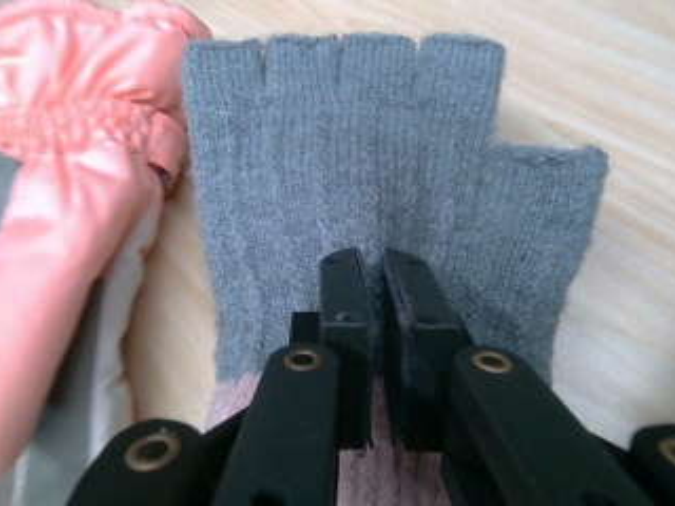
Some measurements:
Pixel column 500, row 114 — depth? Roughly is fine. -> 18 cm
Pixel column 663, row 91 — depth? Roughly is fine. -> 17 cm
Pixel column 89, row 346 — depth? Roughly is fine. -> 13 cm
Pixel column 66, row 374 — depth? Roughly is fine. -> 13 cm
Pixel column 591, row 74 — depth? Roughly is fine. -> 18 cm
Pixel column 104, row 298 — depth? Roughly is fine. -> 14 cm
